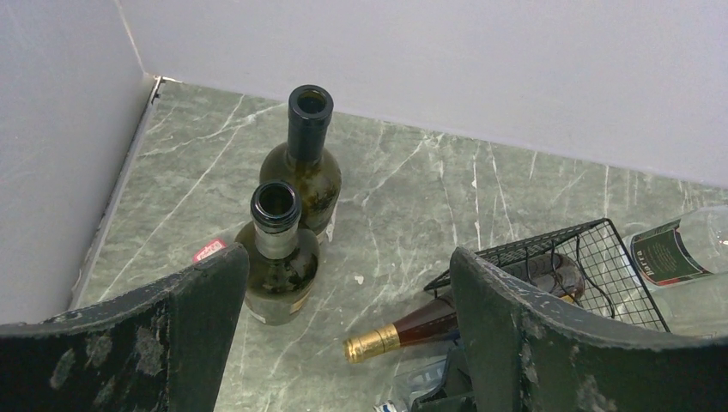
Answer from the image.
<question>Which way do you tap the brown wine bottle at <428, 325>, left or right in this view, to close the gap between it and the dark bottle at <299, 163>?
A: left
B: right</question>
<answer>A</answer>
<question>If a radar at the camera scanned the scene, which of the dark bottle at <299, 163> or the brown wine bottle at <428, 325> would give the longer echo delay?
A: the dark bottle
B: the brown wine bottle</question>
<answer>B</answer>
<question>In a y-up frame laid over the photo, is the y component of the offset vector from the dark bottle at <299, 163> toward the brown wine bottle at <428, 325> positive or negative?
A: positive
B: negative</question>
<answer>B</answer>
<question>If a detector's box for the dark bottle at <299, 163> landed squarely on the brown wine bottle at <428, 325>, is the box displaced to the left or right of where it belongs?
A: right
B: left</question>
<answer>A</answer>
